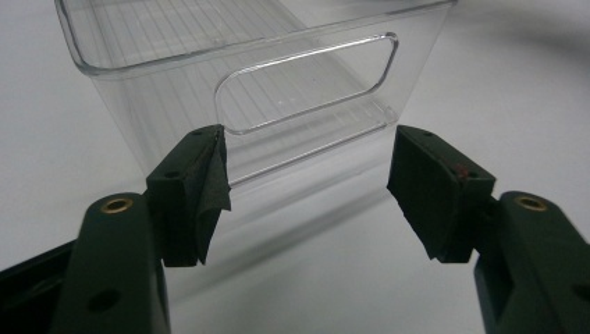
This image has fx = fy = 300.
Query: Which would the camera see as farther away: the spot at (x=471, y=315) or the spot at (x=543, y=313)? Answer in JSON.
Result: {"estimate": "spot at (x=471, y=315)"}
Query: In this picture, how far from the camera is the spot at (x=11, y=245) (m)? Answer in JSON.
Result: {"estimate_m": 0.131}
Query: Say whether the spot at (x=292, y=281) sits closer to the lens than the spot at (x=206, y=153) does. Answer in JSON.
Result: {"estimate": false}
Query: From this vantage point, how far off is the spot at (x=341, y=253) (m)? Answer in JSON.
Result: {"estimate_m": 0.142}
